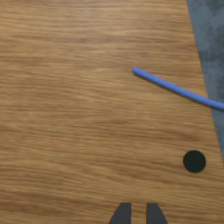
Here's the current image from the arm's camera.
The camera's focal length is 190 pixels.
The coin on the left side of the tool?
nope
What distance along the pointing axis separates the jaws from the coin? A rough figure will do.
~92 mm
